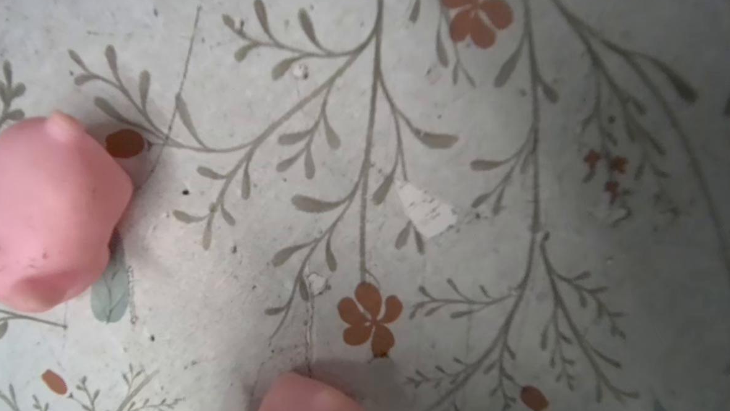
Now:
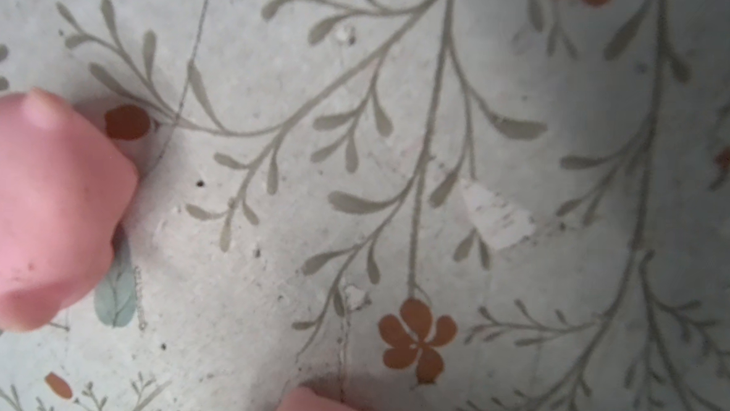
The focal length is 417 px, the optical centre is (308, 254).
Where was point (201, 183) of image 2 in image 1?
[186, 191]
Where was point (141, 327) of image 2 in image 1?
[132, 321]
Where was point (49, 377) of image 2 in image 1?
[45, 375]
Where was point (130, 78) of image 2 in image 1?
[128, 107]
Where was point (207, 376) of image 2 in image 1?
[191, 363]
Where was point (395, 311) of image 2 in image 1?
[351, 293]
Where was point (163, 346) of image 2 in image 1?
[152, 337]
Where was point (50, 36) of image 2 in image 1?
[62, 75]
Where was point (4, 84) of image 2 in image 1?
[20, 115]
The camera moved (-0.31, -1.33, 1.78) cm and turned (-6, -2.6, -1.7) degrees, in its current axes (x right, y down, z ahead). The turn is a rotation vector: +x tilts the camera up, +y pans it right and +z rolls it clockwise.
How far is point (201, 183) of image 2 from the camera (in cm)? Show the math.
Match in image 1: (186, 191)
Lens distortion: small
Without the rotation = (186, 191) rotated by (6, 2.6, 1.7) degrees = (206, 143)
Parallax in y = 143 - 183 = -40 px
Pixels from centre = 143 - 254 = -111 px
Depth = (focal length · move down - pixels from centre · move ahead) / parallax = (417 · (-1.33) - (-111) · 1.78) / (-40) = (-554.61 - (-197.58)) / (-40) = -357.03 / (-40) = 8.9 cm
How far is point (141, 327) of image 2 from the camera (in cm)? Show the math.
Match in image 1: (132, 321)
Lens distortion: small
Without the rotation = (132, 321) rotated by (6, 2.6, 1.7) degrees = (154, 271)
Parallax in y = 271 - 327 = -56 px
Pixels from centre = 271 - 254 = 17 px
Depth = (focal length · move down - pixels from centre · move ahead) / parallax = (417 · (-1.33) - 17 · 1.78) / (-56) = (-554.61 - 30.26) / (-56) = -584.87 / (-56) = 10.4 cm
